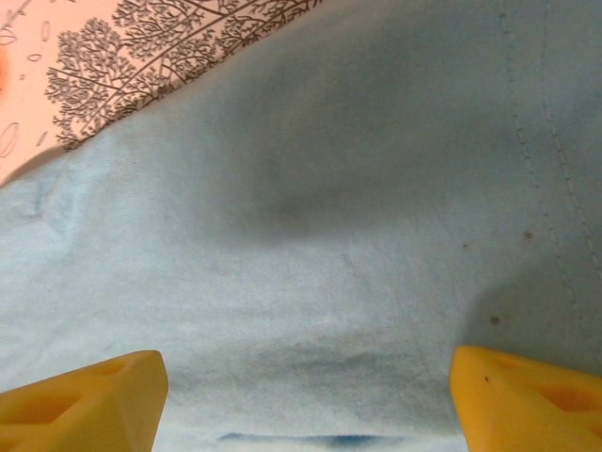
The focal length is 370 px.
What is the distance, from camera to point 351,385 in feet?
0.358

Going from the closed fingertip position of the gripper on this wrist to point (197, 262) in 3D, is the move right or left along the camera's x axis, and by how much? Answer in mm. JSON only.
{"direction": "left", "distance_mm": 37}

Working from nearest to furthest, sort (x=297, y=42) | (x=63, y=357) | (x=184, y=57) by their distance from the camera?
1. (x=297, y=42)
2. (x=184, y=57)
3. (x=63, y=357)

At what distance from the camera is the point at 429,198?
9.4 centimetres

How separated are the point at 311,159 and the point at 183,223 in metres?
0.050

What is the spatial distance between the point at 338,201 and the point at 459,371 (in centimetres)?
5.3

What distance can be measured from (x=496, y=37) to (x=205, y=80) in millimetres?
81

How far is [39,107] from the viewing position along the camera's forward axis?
152 millimetres

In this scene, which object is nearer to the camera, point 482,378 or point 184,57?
point 482,378

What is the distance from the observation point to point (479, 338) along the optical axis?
0.094 metres

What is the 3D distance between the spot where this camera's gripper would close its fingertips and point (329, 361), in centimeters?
2.1

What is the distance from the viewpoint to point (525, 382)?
0.070 metres

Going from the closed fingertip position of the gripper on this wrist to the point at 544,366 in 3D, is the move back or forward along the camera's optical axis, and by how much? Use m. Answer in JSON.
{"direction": "back", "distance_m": 0.017}

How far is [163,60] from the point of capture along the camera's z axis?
4.94 inches

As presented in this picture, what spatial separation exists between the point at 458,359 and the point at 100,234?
12.9cm

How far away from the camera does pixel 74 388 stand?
71 millimetres

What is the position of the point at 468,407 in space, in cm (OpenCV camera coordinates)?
(3.8, 4.2, 8.5)

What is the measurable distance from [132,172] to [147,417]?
0.080 meters

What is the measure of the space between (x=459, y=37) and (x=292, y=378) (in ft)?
0.348

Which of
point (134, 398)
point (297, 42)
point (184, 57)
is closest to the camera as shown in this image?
point (134, 398)

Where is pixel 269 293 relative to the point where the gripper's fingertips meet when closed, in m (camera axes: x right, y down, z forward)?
(-0.012, -0.014, 0.023)

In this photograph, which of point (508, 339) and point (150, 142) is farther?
point (150, 142)

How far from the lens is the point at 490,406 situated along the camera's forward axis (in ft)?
0.248

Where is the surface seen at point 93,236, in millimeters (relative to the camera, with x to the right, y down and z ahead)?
(-81, 4, 140)

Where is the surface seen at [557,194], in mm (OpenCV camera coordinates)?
(59, -7, 84)

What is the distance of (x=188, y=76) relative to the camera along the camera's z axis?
0.404 feet
